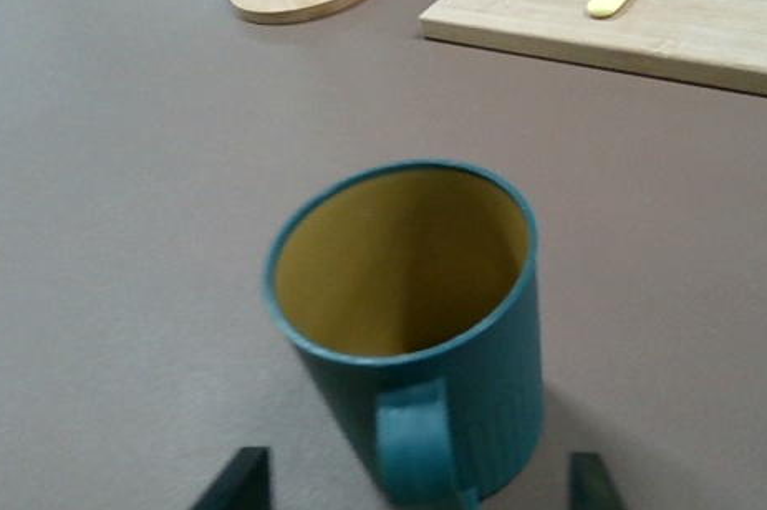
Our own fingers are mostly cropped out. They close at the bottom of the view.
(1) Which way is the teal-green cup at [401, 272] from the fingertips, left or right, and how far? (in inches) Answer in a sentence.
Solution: The arm's lateral step to align the jaws with the teal-green cup at [401, 272] is 0.5 in left.
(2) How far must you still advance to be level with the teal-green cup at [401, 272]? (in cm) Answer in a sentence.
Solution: Ignoring sideways offset, the teal-green cup at [401, 272] is ahead of the fingertips along the gripper's pointing direction by 9.1 cm.
